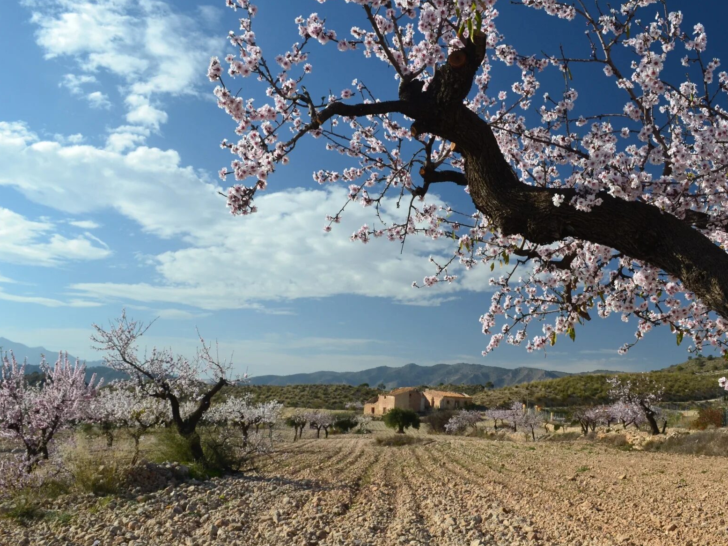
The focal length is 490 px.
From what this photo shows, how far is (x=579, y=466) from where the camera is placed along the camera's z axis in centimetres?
1188

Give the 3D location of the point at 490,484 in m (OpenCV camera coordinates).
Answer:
(2.51, 4.18, 9.64)

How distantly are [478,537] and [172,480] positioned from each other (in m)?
6.58

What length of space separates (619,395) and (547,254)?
2857 cm

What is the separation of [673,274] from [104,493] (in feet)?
30.3

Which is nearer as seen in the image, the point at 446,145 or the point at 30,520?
the point at 446,145

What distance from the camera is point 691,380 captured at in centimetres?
4814

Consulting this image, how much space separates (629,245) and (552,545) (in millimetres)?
3851

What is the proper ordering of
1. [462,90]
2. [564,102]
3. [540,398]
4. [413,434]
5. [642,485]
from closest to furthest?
[462,90] → [564,102] → [642,485] → [413,434] → [540,398]

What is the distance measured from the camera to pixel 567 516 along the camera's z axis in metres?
6.68

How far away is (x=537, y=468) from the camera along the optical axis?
457 inches

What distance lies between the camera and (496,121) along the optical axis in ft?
17.0

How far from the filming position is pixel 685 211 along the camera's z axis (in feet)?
13.0

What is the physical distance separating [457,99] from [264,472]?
1119cm

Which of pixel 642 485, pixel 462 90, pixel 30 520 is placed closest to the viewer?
pixel 462 90

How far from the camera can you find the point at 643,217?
3300 mm

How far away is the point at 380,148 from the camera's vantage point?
19.5 feet

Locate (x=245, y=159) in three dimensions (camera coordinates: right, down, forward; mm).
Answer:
(-928, -893, 3892)

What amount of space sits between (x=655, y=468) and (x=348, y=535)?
8.43 metres

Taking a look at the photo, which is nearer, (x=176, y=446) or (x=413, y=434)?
(x=176, y=446)

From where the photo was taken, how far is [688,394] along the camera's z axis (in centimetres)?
4395

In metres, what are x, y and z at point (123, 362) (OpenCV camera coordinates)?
(-6.11, 2.27, 12.76)
